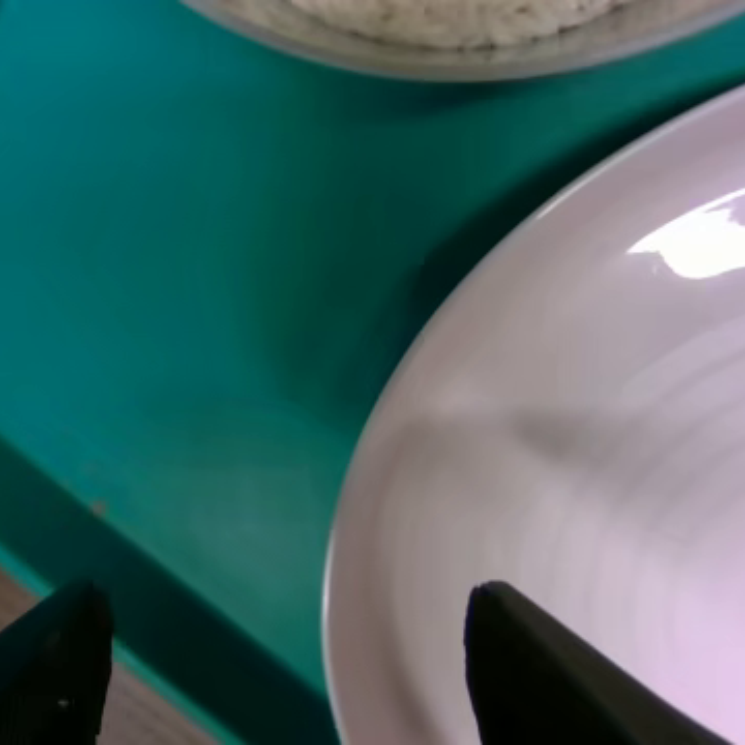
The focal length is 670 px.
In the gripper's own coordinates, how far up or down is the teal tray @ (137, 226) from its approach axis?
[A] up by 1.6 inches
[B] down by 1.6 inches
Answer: A
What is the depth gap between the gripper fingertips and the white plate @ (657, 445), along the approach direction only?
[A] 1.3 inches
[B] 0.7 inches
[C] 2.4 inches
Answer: A
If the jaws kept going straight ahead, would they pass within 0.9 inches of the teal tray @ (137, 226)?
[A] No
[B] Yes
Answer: A
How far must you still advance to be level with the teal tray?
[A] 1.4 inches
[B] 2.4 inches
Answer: B
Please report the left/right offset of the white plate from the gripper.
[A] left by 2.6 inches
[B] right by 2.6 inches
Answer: B
